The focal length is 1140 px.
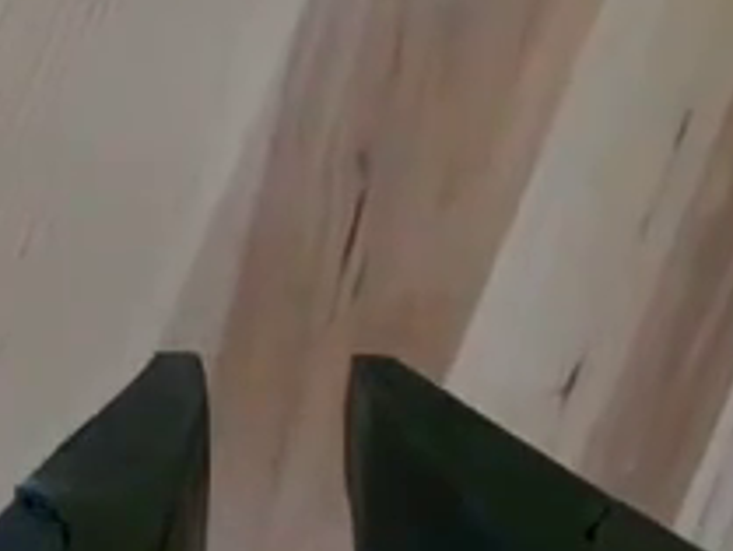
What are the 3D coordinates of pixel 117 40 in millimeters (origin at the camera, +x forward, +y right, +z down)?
(174, -39, -37)

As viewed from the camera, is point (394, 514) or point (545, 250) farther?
point (545, 250)

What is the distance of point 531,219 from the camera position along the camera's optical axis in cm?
18.9

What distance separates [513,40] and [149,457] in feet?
0.41

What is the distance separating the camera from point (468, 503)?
0.250ft

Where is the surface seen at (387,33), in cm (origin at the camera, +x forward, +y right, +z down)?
(18.2, 0.3, -3.9)

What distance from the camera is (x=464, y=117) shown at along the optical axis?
186 mm

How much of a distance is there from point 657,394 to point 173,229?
8.4cm

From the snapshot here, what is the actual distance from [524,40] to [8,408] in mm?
101

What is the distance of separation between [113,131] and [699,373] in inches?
4.08

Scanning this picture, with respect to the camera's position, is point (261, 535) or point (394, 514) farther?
point (261, 535)

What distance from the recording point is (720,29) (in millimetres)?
192

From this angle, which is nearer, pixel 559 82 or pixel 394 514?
pixel 394 514

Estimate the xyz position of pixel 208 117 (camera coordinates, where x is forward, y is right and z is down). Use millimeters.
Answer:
(178, -25, -25)

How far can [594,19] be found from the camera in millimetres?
188

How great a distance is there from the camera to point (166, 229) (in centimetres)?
17.8

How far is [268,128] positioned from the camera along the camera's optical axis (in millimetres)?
180

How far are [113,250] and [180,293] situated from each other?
0.01 metres

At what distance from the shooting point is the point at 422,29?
183mm

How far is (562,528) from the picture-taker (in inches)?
2.93
